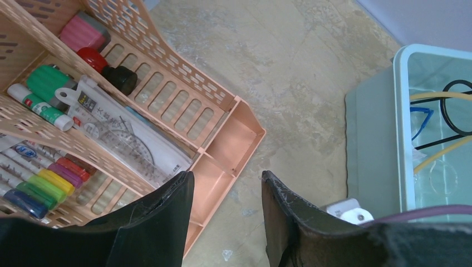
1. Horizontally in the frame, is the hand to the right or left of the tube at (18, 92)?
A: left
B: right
B
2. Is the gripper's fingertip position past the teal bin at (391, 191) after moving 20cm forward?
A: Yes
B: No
A
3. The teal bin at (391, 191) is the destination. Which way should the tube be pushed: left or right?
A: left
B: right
B
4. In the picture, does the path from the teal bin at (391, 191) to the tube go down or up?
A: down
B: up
B
